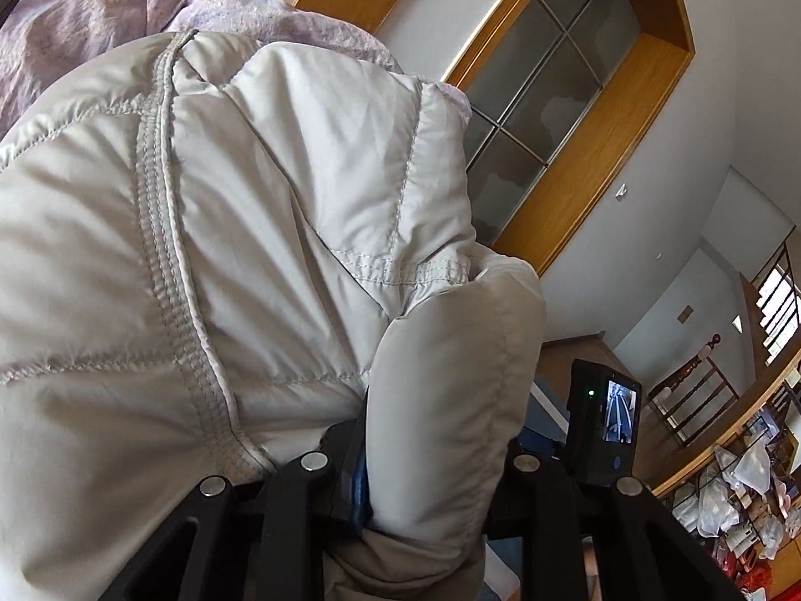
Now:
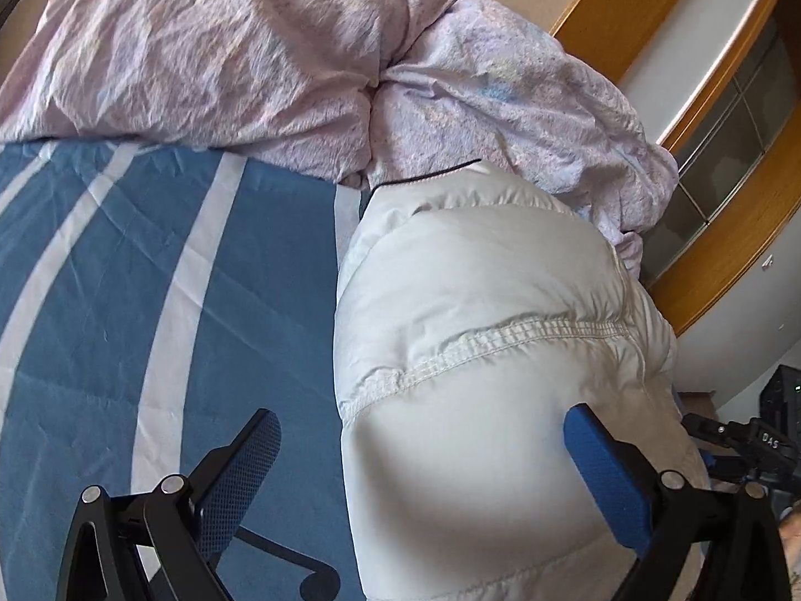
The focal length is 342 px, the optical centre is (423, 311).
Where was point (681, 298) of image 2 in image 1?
[530, 242]
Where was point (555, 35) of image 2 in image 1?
out of view
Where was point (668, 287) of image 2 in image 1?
[515, 235]
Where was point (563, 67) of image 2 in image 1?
[283, 22]
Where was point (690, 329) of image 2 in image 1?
[547, 272]
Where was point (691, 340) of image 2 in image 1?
[553, 283]
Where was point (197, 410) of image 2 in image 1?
out of view
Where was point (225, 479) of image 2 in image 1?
on the gripper
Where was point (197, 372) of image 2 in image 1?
out of view
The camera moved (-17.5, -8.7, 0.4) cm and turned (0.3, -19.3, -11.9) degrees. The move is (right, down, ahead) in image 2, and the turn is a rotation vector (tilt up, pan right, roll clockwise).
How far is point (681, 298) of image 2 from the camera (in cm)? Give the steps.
Same point in image 1: (530, 242)
Lens distortion: too large to triangulate
Estimated depth ≈ 123.5 cm
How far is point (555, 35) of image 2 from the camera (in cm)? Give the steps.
Same point in image 1: out of view, so can't triangulate
Estimated depth ≈ 37.8 cm
